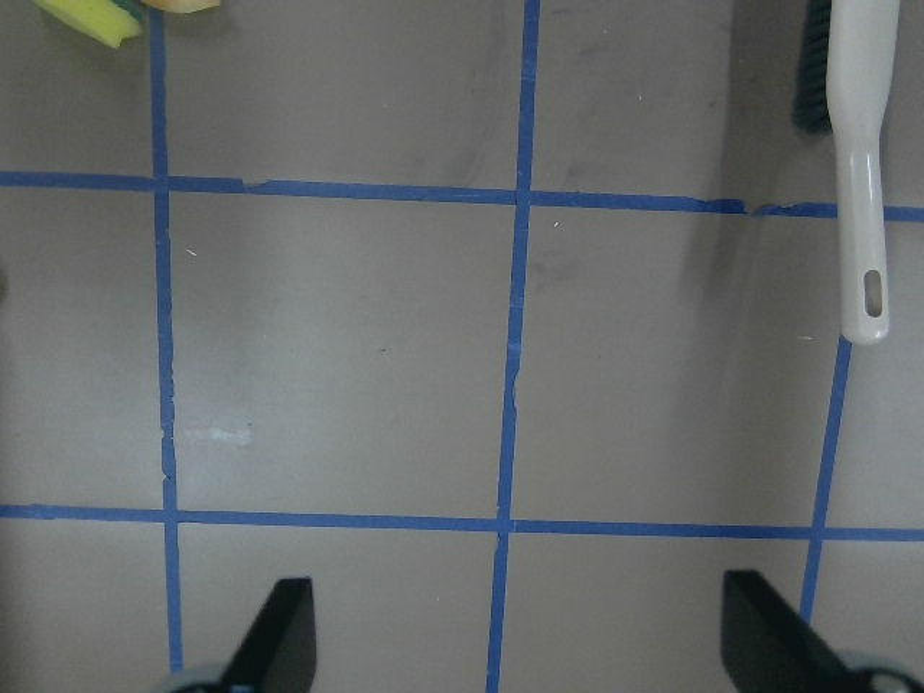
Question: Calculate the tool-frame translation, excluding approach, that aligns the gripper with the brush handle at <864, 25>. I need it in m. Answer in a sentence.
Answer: To center the brush handle at <864, 25> on the tool axis, the gripper moves 0.223 m right and 0.226 m up.

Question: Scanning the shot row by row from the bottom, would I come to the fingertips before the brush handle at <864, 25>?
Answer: Yes.

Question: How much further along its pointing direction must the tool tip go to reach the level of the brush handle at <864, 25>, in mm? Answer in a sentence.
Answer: To be level with the brush handle at <864, 25>, the gripper must still advance 252 mm.

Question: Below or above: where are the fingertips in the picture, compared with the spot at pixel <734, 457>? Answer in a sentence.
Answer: The fingertips appear below the spot at pixel <734, 457> in the picture.

